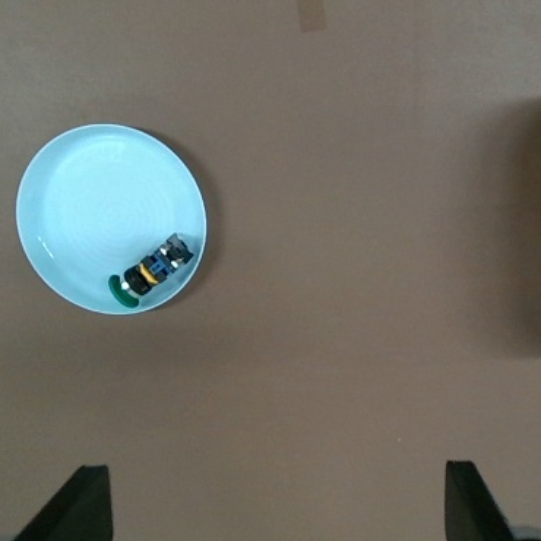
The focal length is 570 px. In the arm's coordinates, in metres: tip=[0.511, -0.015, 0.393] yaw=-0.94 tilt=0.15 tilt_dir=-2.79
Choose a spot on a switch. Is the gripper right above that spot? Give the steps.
Switch: pixel (152, 268)
Where the gripper would land: (323, 229)
Error right in the image ≈ -0.158 m
Error up in the image ≈ -0.026 m
Image right, in the arm's axes = (cos(yaw), sin(yaw)) = (cos(-0.94), sin(-0.94)) = (0.590, -0.808)
Image up, in the arm's axes = (-sin(yaw), cos(yaw)) = (0.808, 0.590)
Move = error right × image right + error up × image up = -0.158 × (0.590, -0.808) + (-0.026) × (0.808, 0.590) = (-0.114, 0.112) m
New position = tip + move = (0.511, -0.015) + (-0.114, 0.112) = (0.397, 0.097) m
Distance to move = √((-0.114)² + 0.112²) = 0.160 m
Lined up (within 0.02 m)? 0.160 ≥ 0.02, so no
